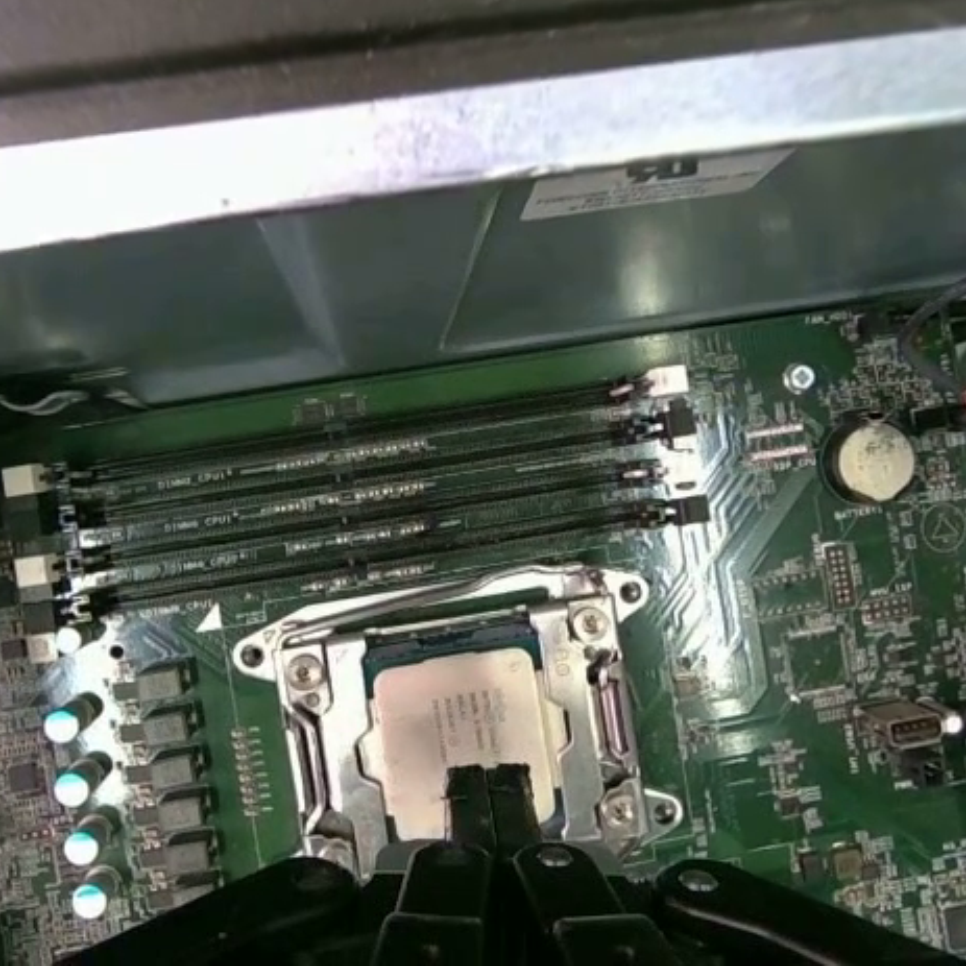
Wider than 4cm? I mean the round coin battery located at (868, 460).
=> No
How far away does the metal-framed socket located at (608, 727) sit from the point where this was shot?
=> About 20.2cm from the camera.
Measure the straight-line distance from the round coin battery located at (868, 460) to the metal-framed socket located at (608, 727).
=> Looks like 9.4cm.
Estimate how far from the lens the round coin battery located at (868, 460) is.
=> 20.7cm or so.
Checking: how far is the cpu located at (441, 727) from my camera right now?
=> Roughly 19.7cm.
